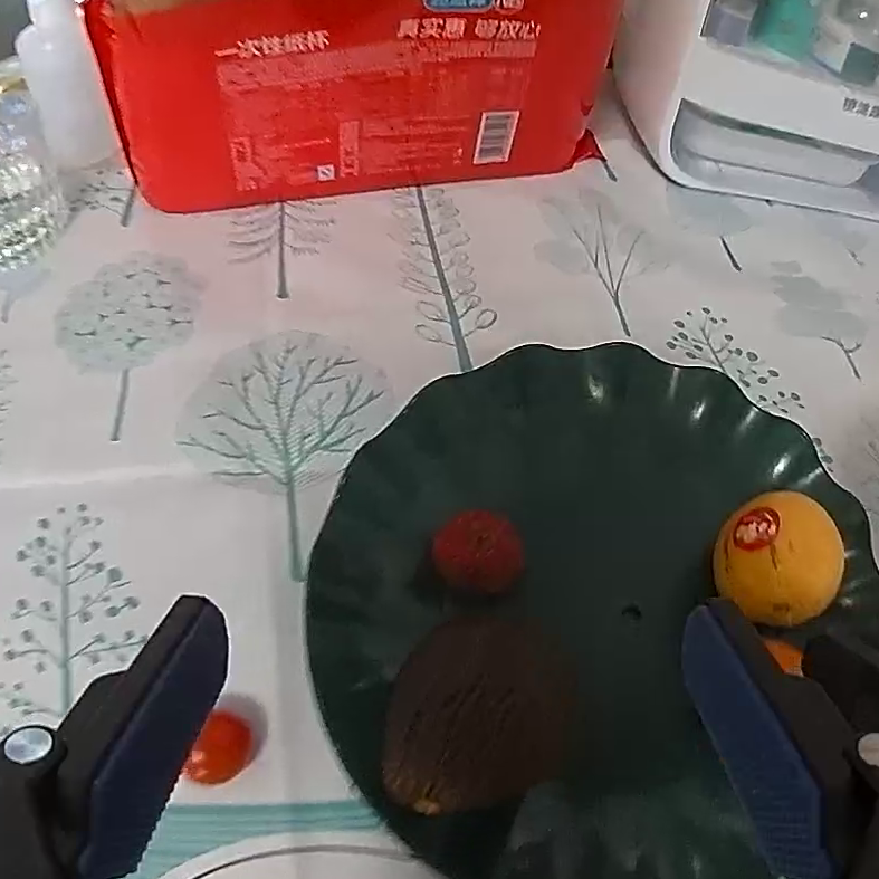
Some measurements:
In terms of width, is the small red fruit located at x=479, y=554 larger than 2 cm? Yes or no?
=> Yes.
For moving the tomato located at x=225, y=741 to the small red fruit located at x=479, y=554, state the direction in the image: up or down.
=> Up.
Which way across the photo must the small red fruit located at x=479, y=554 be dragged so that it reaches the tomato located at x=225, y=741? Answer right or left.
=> Left.
